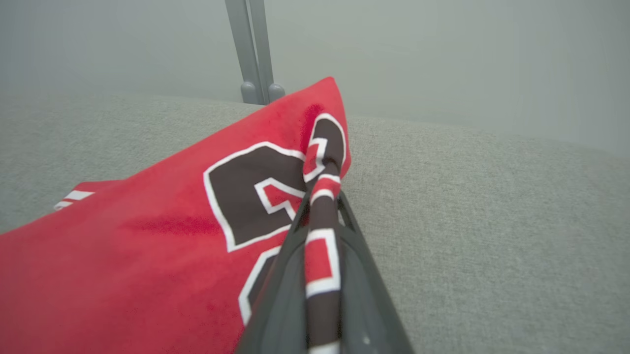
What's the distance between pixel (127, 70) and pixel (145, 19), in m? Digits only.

0.167

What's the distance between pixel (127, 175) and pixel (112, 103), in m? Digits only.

0.153

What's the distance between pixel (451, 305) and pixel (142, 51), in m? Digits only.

0.757

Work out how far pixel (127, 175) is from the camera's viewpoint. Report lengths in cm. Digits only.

19.6

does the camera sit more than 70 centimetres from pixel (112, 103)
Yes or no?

No.

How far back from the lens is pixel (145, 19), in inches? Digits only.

20.3

